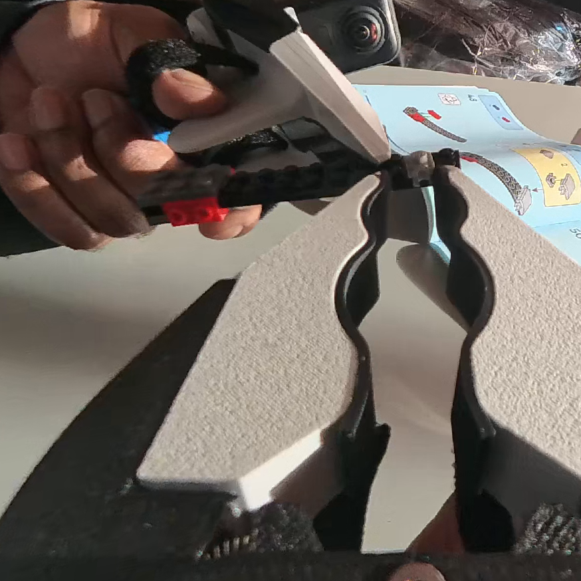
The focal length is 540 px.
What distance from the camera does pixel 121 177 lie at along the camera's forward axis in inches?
8.31

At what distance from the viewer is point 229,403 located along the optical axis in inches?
3.12

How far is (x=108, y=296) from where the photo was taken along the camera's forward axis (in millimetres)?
253

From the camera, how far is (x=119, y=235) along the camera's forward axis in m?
0.232

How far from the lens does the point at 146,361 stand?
3.47 inches

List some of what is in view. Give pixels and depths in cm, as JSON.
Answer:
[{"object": "open instruction booklet", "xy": [512, 178], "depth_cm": 28.2}, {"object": "plate", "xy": [292, 181], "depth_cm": 16.0}, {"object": "white table", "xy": [57, 316], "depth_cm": 24.5}, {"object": "red brick", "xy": [195, 213], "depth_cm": 16.4}]

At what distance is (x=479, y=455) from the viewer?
72mm

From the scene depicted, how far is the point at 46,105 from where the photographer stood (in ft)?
0.691

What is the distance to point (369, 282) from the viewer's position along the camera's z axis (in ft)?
0.362
